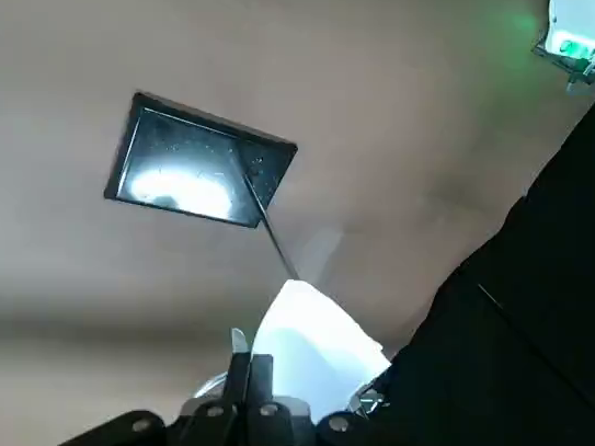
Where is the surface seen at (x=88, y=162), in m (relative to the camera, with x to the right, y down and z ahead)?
(-0.235, -0.068, 0.464)

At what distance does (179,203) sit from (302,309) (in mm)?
379

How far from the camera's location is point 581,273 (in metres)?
0.731

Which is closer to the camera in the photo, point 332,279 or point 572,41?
point 572,41

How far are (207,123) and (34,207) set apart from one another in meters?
0.221

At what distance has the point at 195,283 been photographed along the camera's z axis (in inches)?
24.74

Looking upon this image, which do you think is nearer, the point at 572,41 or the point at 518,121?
the point at 572,41

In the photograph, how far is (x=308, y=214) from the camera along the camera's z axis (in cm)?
63.1

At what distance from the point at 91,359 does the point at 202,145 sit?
0.401 meters

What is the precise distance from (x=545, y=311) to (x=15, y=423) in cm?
92.2

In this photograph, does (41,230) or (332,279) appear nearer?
(41,230)

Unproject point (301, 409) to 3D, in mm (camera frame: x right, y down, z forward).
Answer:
(1, 49, 112)

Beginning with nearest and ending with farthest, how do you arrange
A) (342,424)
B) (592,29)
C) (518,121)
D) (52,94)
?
(342,424), (52,94), (592,29), (518,121)

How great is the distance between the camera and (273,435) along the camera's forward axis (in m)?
0.096

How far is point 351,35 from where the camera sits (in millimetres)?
493

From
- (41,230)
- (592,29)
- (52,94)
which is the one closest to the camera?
(52,94)

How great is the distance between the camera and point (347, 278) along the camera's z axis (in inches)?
29.75

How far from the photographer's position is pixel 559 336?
754mm

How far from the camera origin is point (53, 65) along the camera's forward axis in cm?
39.7

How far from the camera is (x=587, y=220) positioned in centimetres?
72.6

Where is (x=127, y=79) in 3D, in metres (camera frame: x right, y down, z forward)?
(-0.175, -0.148, 0.429)

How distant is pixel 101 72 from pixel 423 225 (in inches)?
21.67

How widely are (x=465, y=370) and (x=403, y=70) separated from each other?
2.042 feet
